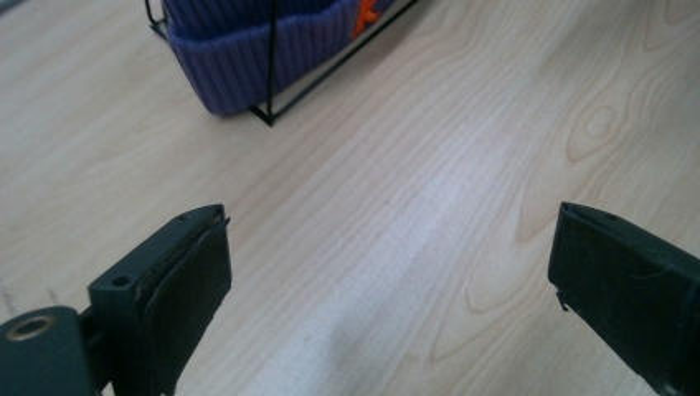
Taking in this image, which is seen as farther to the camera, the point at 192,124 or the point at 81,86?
the point at 81,86

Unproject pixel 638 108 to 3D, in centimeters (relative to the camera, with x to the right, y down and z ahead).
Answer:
(16.2, -5.1, 20.1)

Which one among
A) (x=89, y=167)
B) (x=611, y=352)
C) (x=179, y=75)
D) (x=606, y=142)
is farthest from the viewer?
(x=179, y=75)

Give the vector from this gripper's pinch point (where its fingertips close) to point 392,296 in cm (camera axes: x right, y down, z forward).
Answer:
(1.0, 4.0, 5.9)

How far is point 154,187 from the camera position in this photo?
8.65 inches

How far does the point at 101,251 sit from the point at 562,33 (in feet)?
1.035

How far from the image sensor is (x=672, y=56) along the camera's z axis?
8.40 inches

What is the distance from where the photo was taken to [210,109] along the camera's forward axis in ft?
0.736

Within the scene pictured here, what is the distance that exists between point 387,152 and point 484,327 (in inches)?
4.15

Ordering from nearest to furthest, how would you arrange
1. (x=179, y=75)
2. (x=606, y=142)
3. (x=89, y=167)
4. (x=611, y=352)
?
(x=611, y=352) → (x=606, y=142) → (x=89, y=167) → (x=179, y=75)

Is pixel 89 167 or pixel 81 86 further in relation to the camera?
pixel 81 86

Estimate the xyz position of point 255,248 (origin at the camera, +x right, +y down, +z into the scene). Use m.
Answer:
(-0.051, 0.027, 0.193)

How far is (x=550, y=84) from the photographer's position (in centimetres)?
21.6

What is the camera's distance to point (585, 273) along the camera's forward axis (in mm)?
83

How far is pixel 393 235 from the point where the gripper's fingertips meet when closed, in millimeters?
75

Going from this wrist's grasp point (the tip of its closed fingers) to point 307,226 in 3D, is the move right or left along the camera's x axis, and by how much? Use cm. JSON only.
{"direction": "left", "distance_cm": 3.3}

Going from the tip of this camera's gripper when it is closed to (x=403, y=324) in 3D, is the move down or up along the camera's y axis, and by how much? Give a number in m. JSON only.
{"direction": "down", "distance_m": 0.051}

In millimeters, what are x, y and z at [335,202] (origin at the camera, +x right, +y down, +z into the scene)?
(-8, 2, 200)

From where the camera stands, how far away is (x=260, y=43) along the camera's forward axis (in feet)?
0.654

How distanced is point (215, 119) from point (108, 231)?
0.308 ft

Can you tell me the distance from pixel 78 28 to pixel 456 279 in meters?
0.365

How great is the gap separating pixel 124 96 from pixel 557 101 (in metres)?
0.292

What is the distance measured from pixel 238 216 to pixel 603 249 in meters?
0.173

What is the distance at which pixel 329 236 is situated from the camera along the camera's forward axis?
19.1 cm

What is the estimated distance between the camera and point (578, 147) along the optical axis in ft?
0.638

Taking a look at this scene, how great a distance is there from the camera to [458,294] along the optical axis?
169 mm
